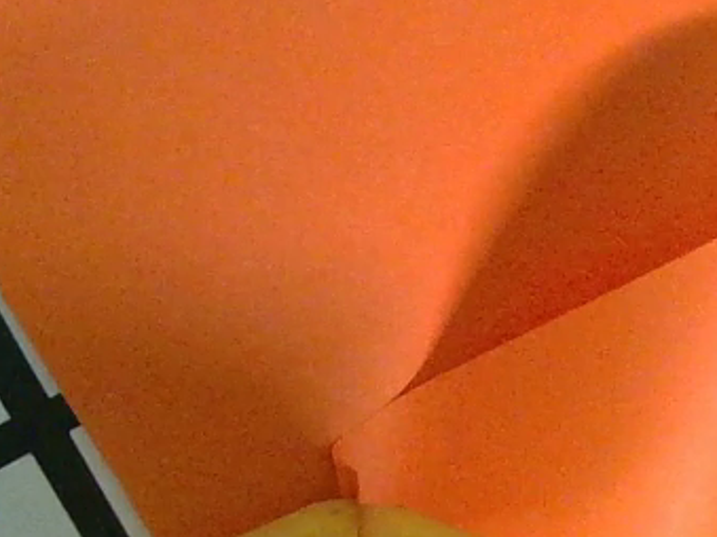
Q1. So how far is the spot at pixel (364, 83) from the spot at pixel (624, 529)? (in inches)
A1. ~2.5 inches

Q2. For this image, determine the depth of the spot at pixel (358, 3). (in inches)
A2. ~3.4 inches

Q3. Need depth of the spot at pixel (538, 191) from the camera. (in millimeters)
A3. ~96 millimeters

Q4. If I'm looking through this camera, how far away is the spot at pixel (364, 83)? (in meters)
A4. ~0.087 meters

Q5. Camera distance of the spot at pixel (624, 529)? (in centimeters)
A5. ~10.4 centimeters

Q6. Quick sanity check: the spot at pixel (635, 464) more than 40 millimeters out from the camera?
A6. yes

